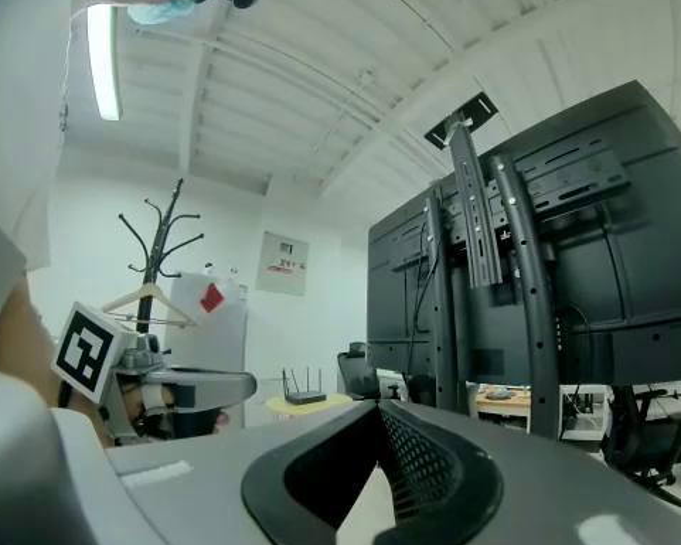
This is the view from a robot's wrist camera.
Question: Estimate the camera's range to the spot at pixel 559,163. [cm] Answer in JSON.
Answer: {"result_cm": 27.1}

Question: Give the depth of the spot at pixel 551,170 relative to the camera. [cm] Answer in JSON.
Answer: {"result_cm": 28.7}

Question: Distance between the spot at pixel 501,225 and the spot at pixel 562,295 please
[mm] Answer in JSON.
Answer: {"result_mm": 198}

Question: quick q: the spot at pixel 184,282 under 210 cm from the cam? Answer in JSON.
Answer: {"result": true}

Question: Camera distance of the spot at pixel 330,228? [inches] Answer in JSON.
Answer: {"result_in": 99.9}

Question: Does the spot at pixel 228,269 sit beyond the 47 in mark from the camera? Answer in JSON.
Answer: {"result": true}

